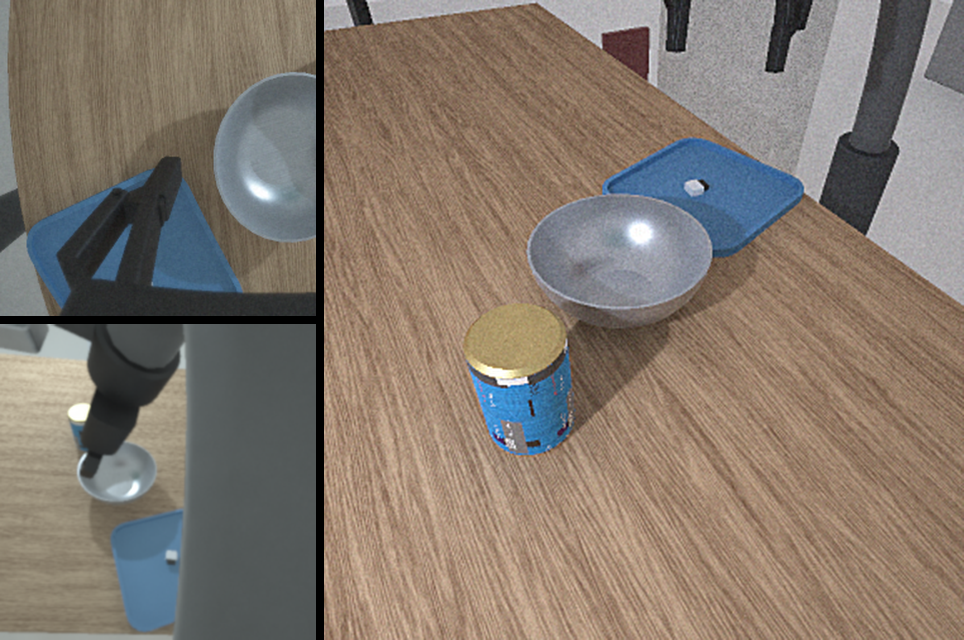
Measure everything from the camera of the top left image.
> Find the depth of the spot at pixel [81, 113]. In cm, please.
40.1
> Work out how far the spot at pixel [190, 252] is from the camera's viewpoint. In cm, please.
41.1
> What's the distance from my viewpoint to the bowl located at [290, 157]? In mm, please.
402
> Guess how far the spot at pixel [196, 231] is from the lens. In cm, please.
40.9
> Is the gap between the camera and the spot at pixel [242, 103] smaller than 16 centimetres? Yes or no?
No.
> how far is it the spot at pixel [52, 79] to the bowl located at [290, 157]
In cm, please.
30.4
